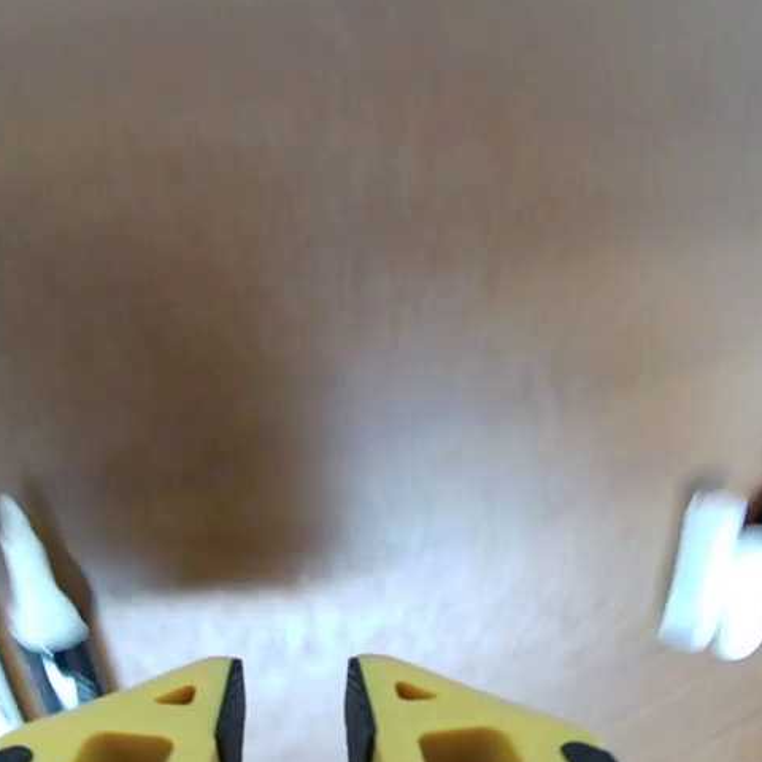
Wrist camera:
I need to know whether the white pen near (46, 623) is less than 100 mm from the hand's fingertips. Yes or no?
Yes.
